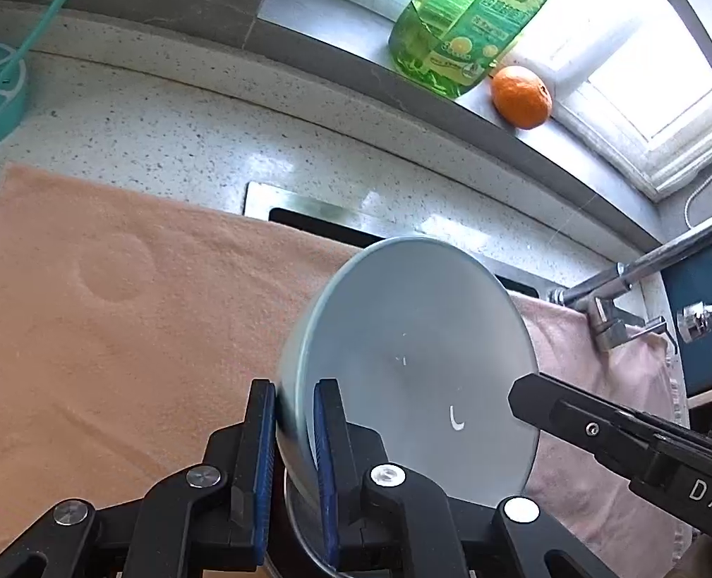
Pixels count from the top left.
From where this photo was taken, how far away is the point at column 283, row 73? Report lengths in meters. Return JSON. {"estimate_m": 0.35}
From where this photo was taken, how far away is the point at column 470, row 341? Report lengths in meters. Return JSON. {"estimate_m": 0.17}
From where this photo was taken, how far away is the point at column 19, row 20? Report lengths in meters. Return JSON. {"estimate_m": 0.24}
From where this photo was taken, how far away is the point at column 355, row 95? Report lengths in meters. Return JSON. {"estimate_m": 0.39}
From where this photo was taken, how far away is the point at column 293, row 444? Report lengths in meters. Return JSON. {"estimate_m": 0.11}
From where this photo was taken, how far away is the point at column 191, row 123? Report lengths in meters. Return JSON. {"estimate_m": 0.34}
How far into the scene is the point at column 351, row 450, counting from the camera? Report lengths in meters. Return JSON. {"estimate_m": 0.09}
